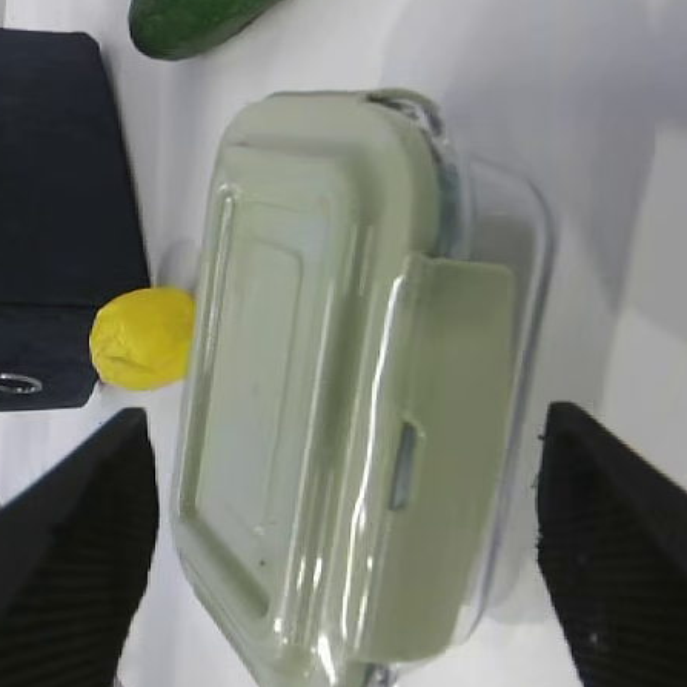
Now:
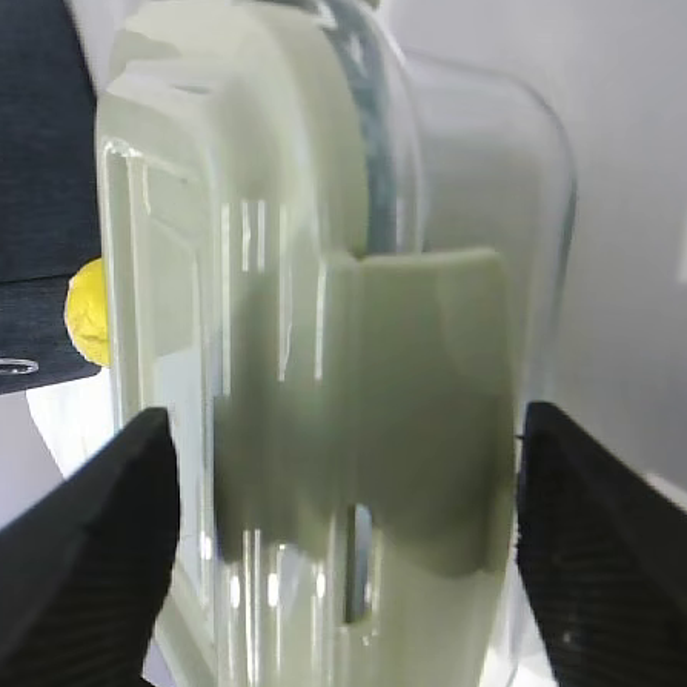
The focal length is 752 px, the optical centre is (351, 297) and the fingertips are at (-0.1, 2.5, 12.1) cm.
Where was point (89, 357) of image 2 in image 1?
[107, 377]
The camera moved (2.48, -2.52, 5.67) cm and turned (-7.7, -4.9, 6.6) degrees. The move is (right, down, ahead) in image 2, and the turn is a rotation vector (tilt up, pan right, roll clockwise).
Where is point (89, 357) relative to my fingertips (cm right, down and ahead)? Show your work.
Same point in image 1: (107, 377)
Lens distortion: small
Without the rotation = (107, 377) rotated by (7.7, 4.9, -6.6) degrees = (182, 298)
Parallax in x = 182 - 89 = 93 px
Pixels from centre = 182 - 351 = -169 px
Depth = (focal length * move right - pixels from centre * move ahead) / parallax = (752 * 2.48 - (-169) * 5.67) / 93 = (1864.96 - (-958.23)) / 93 = 2823.19 / 93 = 30.4 cm
Right of the camera = (x - centre x) * depth / focal length = (89 - 351) * 30.4 / 752 = -10.6 cm
Down from the camera = (y - centre y) * depth / focal length = (357 - 297) * 30.4 / 752 = 2.4 cm
From the fingertips = (right, down, depth) - fingertips = (-10.6, 2.4, 30.4) - (-0.1, 2.5, 12.1) = (-10.5, -0.1, 18.3) cm
Between the fingers? no
